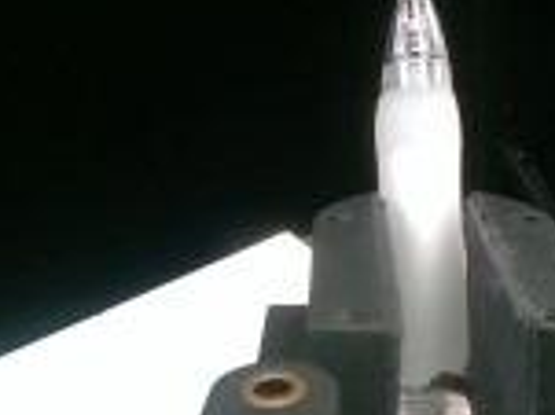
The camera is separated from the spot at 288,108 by 1018 mm.
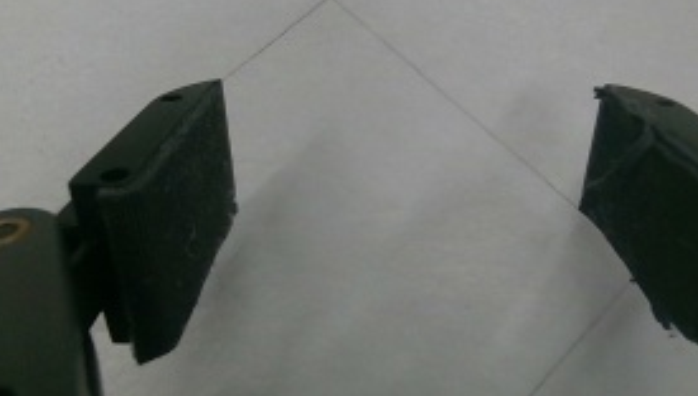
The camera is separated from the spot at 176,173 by 81 mm.
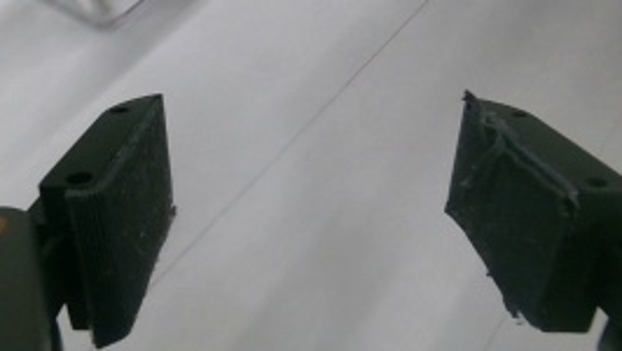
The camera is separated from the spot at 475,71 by 211 mm.
